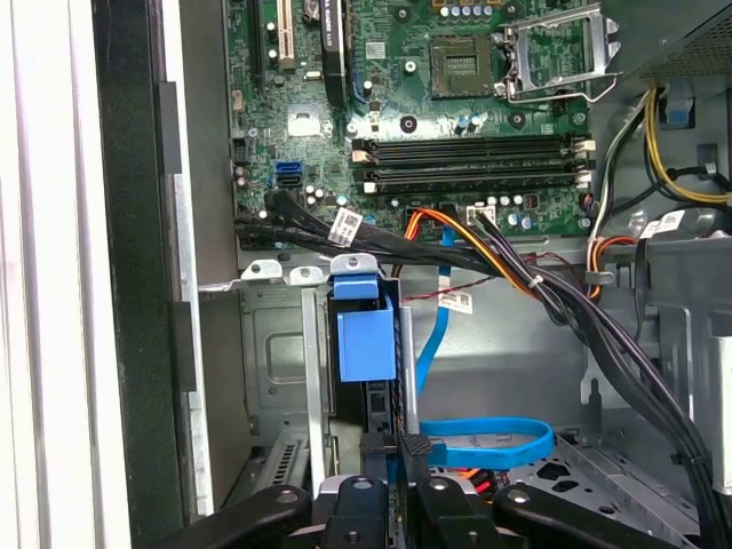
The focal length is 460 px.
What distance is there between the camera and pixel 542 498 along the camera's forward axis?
11.0 centimetres

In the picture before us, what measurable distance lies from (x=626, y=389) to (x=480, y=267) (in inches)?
3.81

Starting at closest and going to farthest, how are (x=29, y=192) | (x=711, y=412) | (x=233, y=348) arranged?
(x=711, y=412), (x=233, y=348), (x=29, y=192)

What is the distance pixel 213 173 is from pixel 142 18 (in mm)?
118

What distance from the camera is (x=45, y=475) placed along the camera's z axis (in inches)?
13.00

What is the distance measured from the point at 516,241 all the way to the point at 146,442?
26.1 cm

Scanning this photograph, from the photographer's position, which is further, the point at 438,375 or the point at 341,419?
the point at 438,375

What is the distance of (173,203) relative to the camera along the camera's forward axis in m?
0.16

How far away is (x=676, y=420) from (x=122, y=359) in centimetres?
23.4

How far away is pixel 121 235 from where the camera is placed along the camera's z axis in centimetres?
15.1

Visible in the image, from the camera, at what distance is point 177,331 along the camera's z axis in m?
0.16

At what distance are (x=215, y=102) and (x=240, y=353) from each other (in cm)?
16.7

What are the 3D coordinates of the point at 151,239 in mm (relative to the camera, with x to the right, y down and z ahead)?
(-72, -14, 152)

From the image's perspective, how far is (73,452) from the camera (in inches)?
13.01

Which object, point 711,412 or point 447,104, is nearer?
point 711,412

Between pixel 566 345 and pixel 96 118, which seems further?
pixel 566 345

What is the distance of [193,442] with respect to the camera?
161 millimetres

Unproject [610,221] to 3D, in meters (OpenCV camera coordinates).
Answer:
(0.175, -0.043, 0.320)

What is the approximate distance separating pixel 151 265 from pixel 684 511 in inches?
10.88

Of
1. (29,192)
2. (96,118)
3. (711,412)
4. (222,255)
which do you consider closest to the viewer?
(96,118)

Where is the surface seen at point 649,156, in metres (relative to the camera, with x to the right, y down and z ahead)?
(0.186, -0.082, 0.292)

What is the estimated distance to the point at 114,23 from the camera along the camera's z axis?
0.15m

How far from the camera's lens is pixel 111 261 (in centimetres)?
15.2
